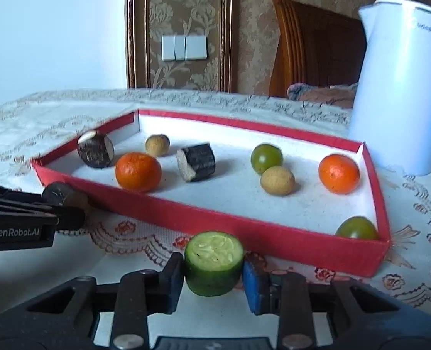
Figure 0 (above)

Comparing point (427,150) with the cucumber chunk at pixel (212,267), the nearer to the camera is the cucumber chunk at pixel (212,267).
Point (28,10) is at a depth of 29in.
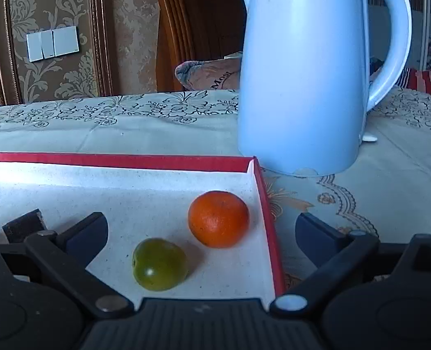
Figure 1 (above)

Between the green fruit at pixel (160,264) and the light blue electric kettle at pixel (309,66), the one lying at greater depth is the light blue electric kettle.
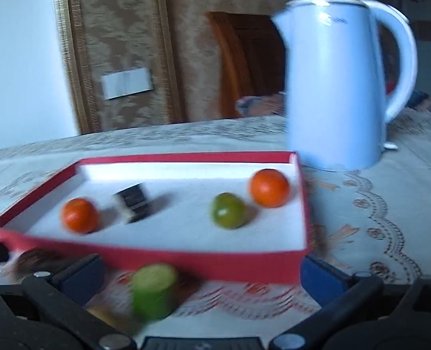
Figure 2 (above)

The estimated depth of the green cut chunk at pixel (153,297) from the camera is 7in.
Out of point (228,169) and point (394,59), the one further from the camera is point (394,59).
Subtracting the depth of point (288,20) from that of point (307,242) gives -6in.
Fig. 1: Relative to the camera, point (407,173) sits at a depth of 12in.
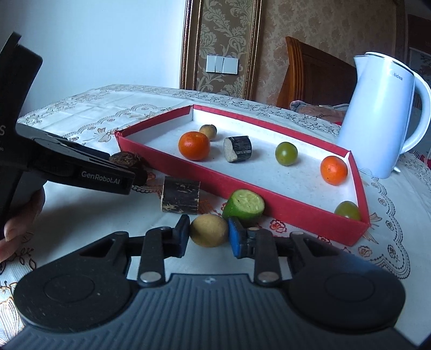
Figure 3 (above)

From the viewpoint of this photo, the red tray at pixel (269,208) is 7in away.
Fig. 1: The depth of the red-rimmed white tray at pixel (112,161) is 11in.
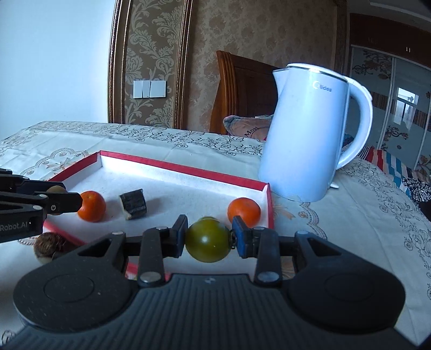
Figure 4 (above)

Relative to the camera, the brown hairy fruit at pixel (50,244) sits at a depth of 6in.
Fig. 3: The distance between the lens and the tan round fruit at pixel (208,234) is 5in.
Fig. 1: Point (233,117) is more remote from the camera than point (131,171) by 7in.
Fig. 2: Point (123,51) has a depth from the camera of 39in.
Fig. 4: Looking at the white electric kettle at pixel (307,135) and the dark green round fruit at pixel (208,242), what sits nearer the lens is the dark green round fruit.
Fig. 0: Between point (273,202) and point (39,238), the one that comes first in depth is point (39,238).
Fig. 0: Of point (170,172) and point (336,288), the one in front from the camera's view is point (336,288).
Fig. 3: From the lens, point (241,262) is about 6in away.
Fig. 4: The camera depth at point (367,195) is 14in.
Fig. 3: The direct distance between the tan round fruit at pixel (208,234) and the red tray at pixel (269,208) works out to 3in.
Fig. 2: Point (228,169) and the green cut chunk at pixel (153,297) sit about 9in from each other.
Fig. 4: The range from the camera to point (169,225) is 10in.
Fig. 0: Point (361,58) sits 53in from the camera.
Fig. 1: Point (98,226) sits 5in from the camera.
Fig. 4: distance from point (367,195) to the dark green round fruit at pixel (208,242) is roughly 18in
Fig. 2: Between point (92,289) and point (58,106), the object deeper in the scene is point (58,106).
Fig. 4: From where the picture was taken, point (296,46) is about 58in away.
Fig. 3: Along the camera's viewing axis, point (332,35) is 42in out.
